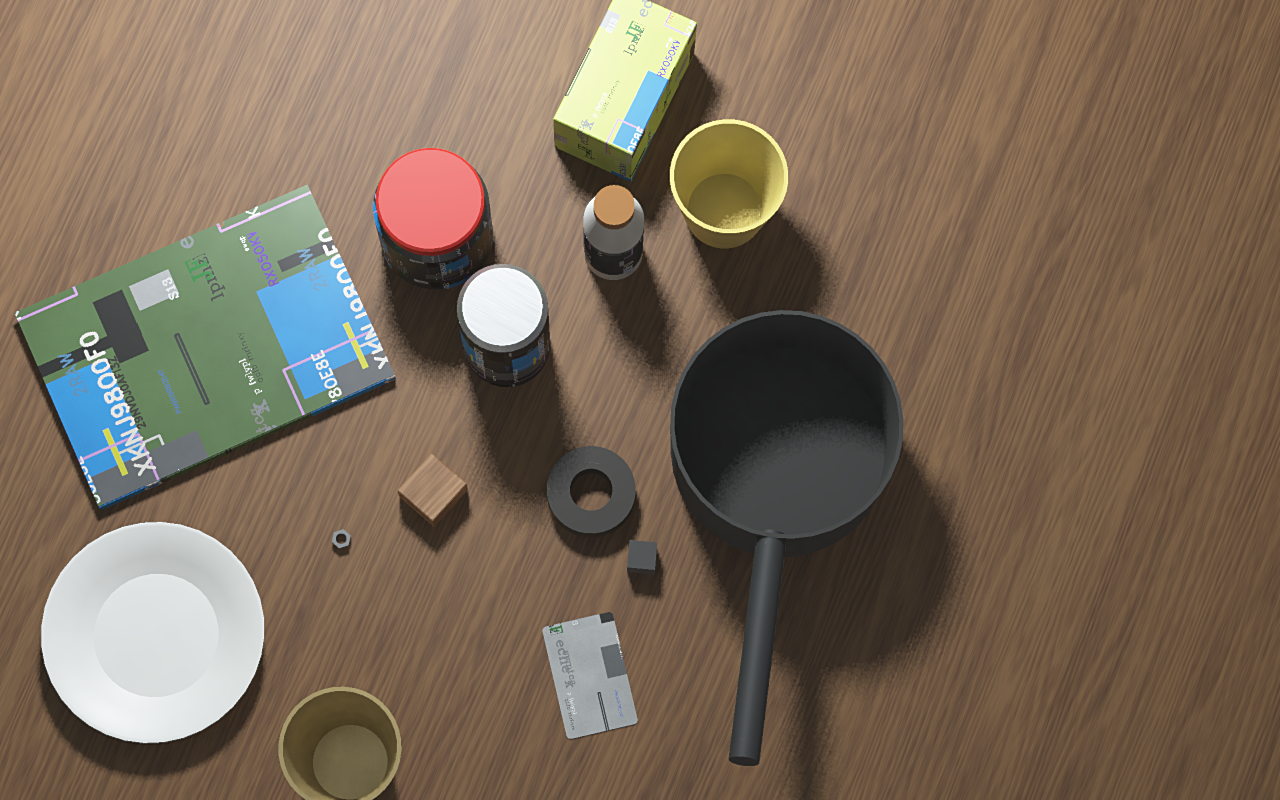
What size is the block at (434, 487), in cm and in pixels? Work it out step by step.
Actual size ≈ 3.9 cm
Edge pixels: (415, 509), (450, 470)
Size in pixels = √((450 − 415)² + (509 − 470)²) = 52 px
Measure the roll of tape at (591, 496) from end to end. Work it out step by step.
Actual size ≈ 6.9 cm
Edge pixels: (591, 446), (591, 537)
Size in pixels = 537 − 446 = 91 px
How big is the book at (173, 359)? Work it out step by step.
Actual size ≈ 24.1 cm
Edge pixels: (57, 411), (351, 281)
Size in pixels = √((351 − 57)² + (411 − 281)²) = 321 px
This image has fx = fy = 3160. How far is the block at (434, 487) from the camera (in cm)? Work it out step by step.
Distance = focal length × actual size / size in pixels = 3160 × 3.9 / 52 = 237.0 cm
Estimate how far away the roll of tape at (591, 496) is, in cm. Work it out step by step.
Distance = focal length × actual size / size in pixels = 3160 × 6.9 / 91 = 239.6 cm
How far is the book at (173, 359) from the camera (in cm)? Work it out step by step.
Distance = focal length × actual size / size in pixels = 3160 × 24.1 / 321 = 237.2 cm
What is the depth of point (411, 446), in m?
2.390
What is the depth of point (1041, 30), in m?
2.469
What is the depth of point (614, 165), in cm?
241.5
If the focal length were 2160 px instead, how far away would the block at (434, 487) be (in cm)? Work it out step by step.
Distance = focal length × actual size / size in pixels = 2160 × 3.9 / 52 = 162.0 cm
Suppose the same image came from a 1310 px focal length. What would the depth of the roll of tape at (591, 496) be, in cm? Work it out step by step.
Distance = focal length × actual size / size in pixels = 1310 × 6.9 / 91 = 99.3 cm
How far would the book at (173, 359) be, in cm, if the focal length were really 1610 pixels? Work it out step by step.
Distance = focal length × actual size / size in pixels = 1610 × 24.1 / 321 = 120.9 cm
